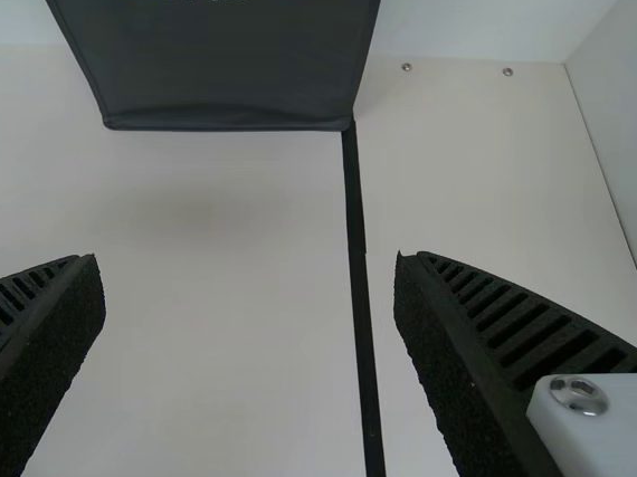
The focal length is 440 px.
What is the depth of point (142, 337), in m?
0.42
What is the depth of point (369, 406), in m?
0.41
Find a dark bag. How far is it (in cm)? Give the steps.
Location: (179, 48)
Opposite edges: (73, 50), (367, 50)
Apparent size = 367 - 73 = 294 px
Actual size: about 28.9 cm
Depth = focal length * actual size / apparent size = 440 * 28.9 / 294 = 43.3 cm
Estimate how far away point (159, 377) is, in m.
0.41
